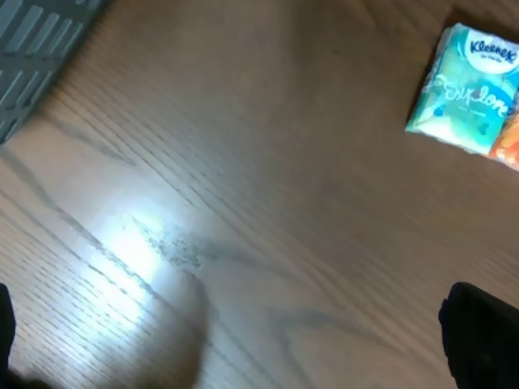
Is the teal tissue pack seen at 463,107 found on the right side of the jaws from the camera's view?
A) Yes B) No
A
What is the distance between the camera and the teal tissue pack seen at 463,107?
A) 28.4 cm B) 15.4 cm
A
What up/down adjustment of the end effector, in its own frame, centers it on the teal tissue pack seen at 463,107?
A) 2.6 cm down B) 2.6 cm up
A
